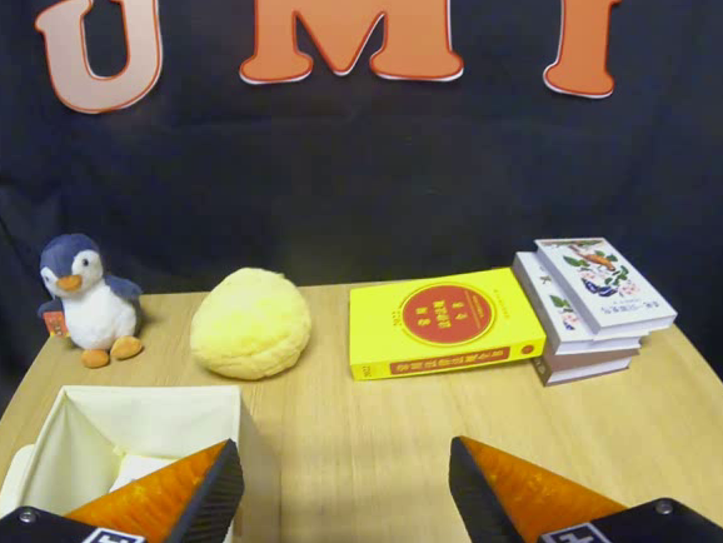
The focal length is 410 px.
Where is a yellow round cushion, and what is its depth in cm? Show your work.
Location: (250, 323)
Opposite edges: (193, 315), (310, 334)
Size in pixels = sqrt((310 - 193)^2 + (334 - 315)^2) = 119 px
True size: about 15.5 cm
Distance from the camera = focal length * true size / size in pixels = 410 * 15.5 / 119 = 53.4 cm
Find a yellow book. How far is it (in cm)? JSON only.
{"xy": [440, 323], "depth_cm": 53.7}
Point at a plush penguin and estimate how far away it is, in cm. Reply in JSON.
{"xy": [90, 303], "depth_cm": 53.4}
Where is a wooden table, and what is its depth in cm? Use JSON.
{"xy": [382, 466], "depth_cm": 41.2}
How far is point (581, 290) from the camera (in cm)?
52.1
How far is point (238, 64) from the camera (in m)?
0.553
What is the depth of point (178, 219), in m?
0.746
